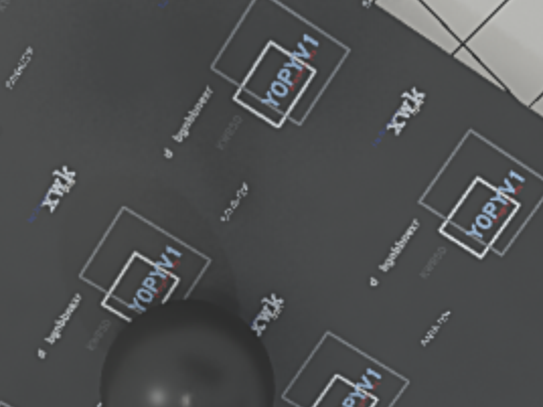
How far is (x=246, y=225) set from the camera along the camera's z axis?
7.70 inches

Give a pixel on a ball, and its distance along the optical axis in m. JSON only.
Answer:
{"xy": [187, 387], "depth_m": 0.162}

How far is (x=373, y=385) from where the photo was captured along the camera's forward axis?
0.208 m

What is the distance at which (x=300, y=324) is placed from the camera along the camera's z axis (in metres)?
0.202

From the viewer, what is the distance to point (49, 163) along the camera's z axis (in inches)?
7.36

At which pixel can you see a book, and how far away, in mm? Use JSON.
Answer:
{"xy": [256, 173], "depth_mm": 193}

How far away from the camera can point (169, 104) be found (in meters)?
0.188
